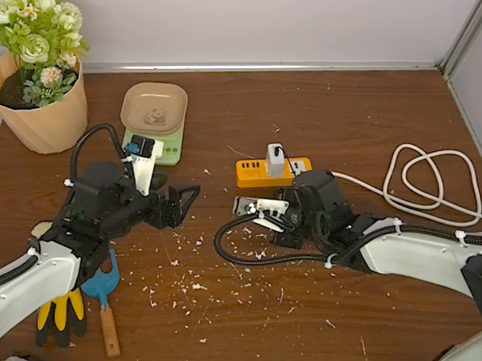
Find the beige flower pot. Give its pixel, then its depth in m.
(44, 103), 0.921 m
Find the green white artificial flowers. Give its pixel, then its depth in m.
(43, 36), 0.918 m
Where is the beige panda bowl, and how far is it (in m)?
(147, 108), 1.103 m
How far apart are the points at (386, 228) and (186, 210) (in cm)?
31.0
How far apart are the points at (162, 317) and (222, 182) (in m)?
0.298
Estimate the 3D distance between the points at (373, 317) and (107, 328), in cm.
46.6
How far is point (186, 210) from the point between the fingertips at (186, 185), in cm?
7.3
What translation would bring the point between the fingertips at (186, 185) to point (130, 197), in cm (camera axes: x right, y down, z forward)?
-8.8, 0.5, -9.2
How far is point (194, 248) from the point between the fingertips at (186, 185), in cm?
15.6
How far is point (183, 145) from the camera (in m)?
1.069
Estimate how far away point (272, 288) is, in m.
0.876
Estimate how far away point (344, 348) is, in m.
0.812
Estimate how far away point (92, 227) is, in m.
0.678
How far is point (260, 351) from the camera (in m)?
0.806
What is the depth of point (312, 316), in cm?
84.6
